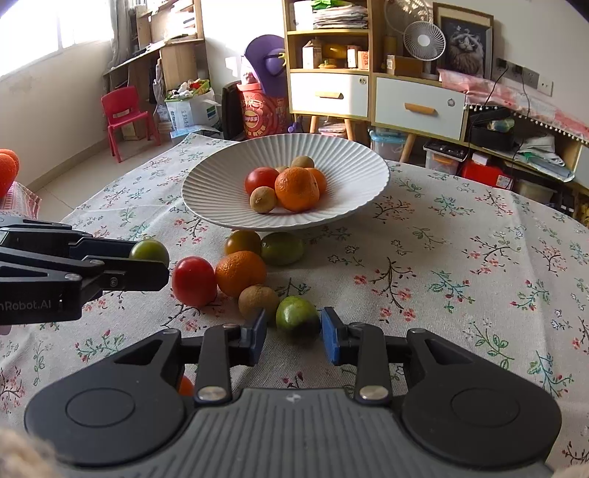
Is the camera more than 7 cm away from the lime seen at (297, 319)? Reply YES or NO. YES
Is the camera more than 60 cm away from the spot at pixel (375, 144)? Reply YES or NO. YES
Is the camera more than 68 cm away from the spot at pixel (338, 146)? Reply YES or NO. NO
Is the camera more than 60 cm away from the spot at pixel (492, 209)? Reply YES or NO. NO
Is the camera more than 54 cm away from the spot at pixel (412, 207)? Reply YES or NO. NO
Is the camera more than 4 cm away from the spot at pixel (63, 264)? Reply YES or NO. YES
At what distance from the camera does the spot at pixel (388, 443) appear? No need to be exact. About 4 cm from the camera.
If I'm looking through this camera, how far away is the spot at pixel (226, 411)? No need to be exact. 5 cm or so.
